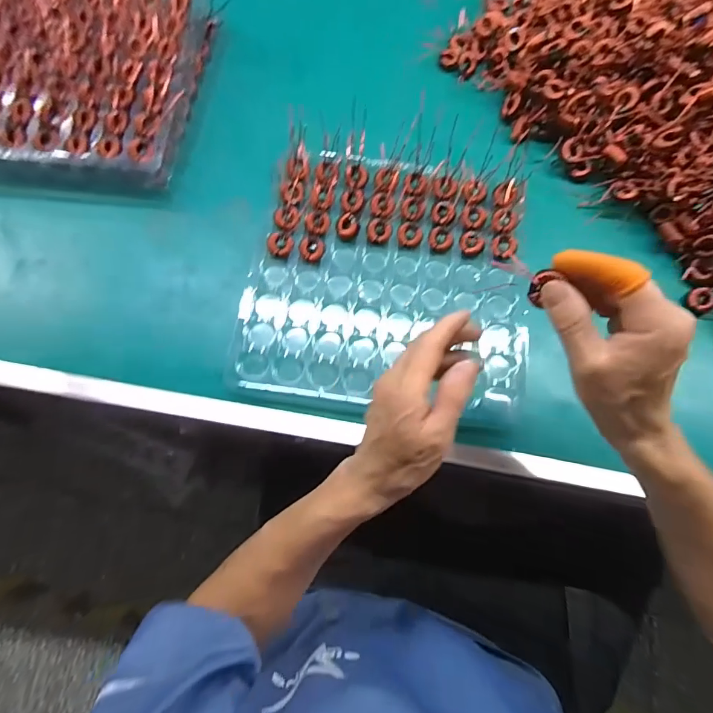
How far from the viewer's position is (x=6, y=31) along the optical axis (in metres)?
0.460

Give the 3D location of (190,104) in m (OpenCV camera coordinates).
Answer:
(-0.198, -0.302, 0.494)

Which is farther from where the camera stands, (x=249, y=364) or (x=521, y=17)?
(x=521, y=17)

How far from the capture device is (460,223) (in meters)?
0.459

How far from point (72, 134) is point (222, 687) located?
0.536 metres

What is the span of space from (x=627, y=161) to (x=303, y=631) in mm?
606

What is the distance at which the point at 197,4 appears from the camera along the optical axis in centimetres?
50.8

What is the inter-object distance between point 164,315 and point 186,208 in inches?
5.40

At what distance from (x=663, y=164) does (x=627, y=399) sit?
33.6 cm

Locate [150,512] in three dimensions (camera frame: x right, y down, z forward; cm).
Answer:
(-48.3, 36.7, 97.1)

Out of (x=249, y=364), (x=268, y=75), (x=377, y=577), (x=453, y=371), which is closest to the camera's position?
(x=453, y=371)

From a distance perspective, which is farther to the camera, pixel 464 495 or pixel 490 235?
pixel 464 495

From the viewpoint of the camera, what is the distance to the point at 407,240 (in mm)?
451

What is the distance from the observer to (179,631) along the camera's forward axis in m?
0.311

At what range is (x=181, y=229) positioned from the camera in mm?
469

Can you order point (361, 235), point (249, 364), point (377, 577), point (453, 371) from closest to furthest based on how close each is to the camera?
point (453, 371), point (249, 364), point (361, 235), point (377, 577)

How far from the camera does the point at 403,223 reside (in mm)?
453

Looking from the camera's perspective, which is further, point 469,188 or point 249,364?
point 469,188

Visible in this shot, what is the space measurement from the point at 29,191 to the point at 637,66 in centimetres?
70.1

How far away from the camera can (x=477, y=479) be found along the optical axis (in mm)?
604

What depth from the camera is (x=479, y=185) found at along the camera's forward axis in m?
0.459

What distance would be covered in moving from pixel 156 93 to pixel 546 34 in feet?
1.452

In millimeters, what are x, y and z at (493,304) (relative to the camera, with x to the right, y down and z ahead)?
(144, -55, 433)
